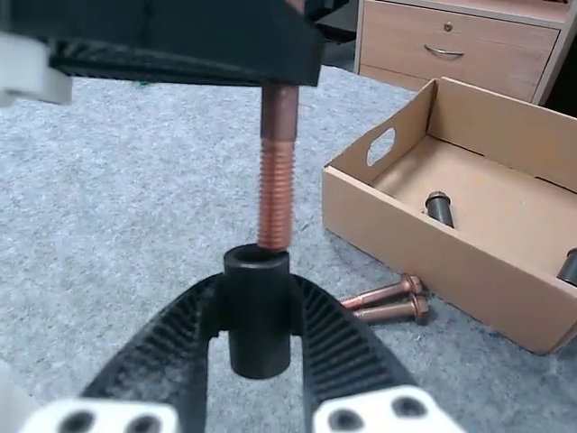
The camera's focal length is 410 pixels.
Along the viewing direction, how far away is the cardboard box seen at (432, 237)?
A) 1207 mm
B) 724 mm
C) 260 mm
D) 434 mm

C

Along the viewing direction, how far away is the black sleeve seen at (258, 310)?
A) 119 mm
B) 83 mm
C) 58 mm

A

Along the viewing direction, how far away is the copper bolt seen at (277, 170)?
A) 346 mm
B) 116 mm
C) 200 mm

B

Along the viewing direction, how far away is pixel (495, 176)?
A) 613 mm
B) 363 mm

B

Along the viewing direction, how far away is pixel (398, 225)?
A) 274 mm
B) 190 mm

A

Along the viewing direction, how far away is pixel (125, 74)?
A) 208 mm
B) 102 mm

B

